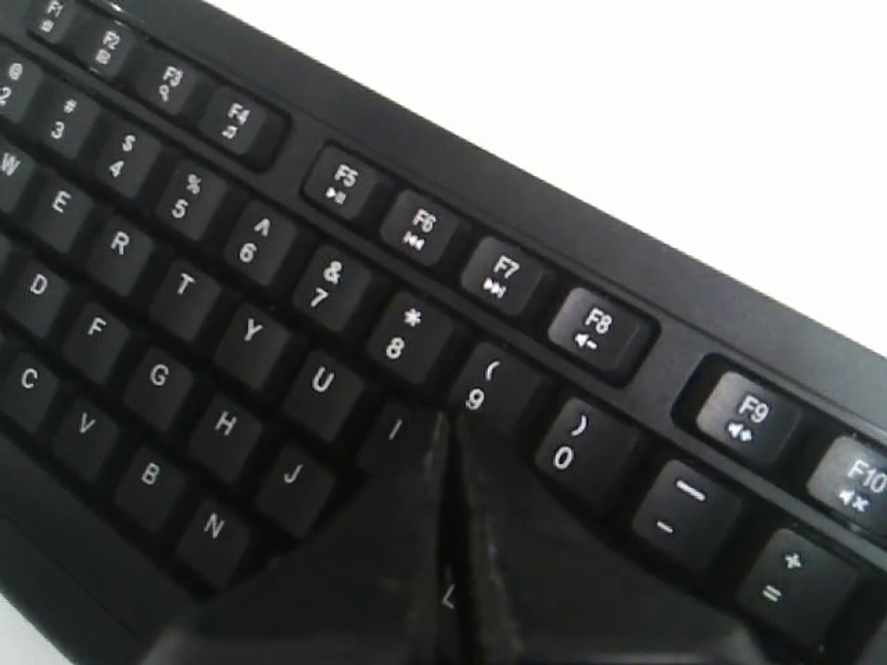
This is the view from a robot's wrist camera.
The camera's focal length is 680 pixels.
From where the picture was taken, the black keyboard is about 14.5 cm away.
